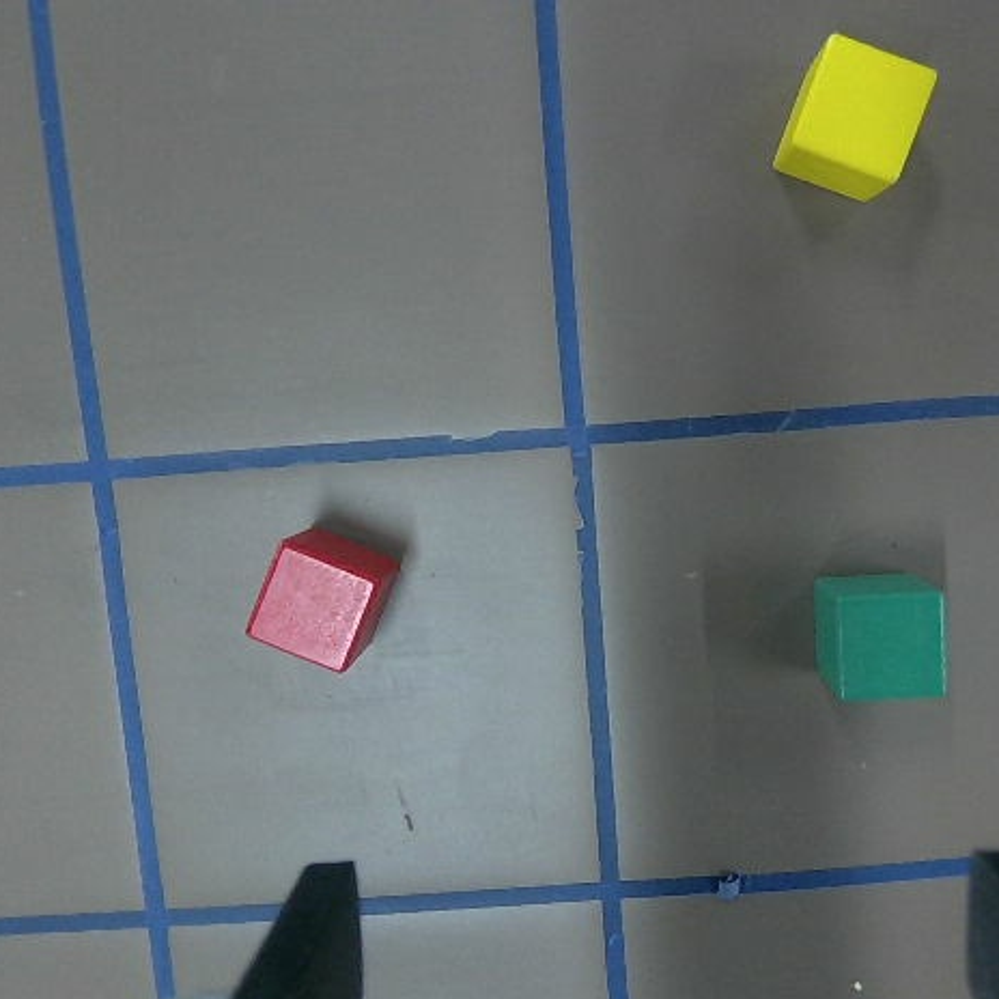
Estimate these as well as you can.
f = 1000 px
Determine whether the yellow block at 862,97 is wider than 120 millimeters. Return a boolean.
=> false
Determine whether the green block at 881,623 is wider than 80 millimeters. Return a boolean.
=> false
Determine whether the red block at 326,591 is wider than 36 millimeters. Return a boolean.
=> true
